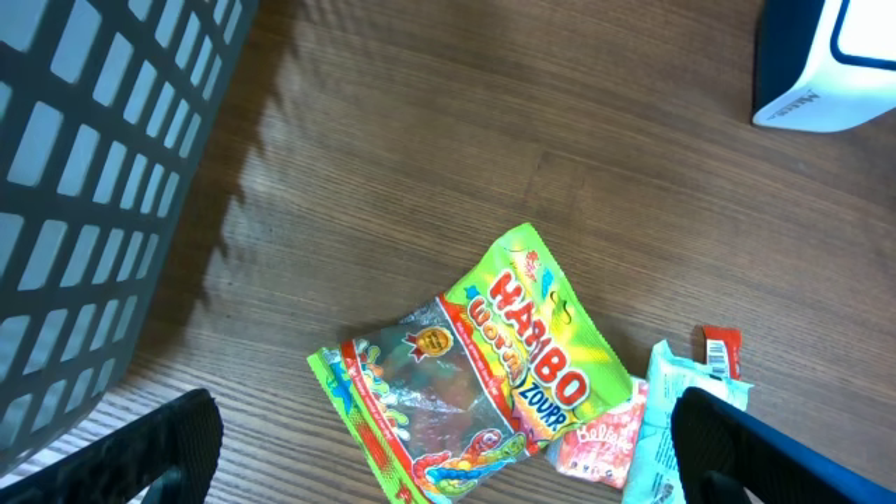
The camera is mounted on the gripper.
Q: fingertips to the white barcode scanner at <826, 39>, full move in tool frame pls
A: 25.1 cm right, then 6.8 cm up, then 26.1 cm forward
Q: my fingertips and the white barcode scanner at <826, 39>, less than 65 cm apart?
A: yes
